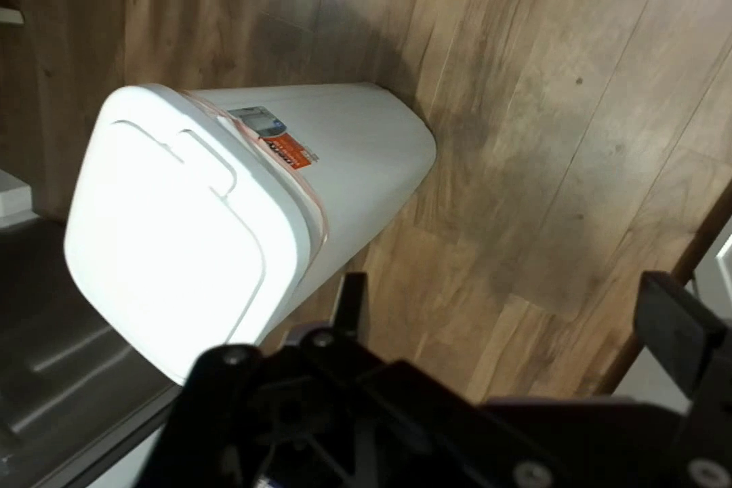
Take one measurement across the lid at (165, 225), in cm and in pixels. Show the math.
Actual span ≈ 31.0 cm
Endpoints: (87, 148), (266, 323)
Span in the image = √((266 - 87)² + (323 - 148)²) = 250 px
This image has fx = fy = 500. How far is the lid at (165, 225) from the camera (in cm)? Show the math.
Distance = focal length × actual span / span in the image = 500 × 31.0 / 250 = 62.0 cm
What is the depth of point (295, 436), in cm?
11.3
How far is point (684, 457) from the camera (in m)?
0.07
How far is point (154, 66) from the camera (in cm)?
130.6
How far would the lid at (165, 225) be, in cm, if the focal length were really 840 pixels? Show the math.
Distance = focal length × actual span / span in the image = 840 × 31.0 / 250 = 104.2 cm
